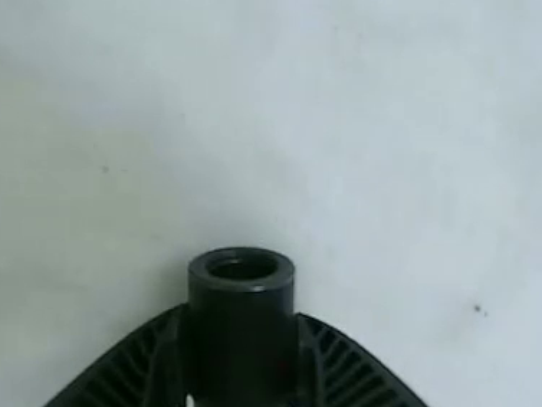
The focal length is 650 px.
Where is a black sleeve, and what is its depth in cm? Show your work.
Position in the image: (242, 327)
Edge pixels: (178, 355), (311, 355)
Apparent span = 311 - 178 = 133 px
Physical span ≈ 2.5 cm
Distance = focal length × physical span / apparent span = 650 × 2.5 / 133 = 12.2 cm
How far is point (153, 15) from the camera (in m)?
0.118
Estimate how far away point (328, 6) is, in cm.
11.9
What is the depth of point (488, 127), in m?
0.128
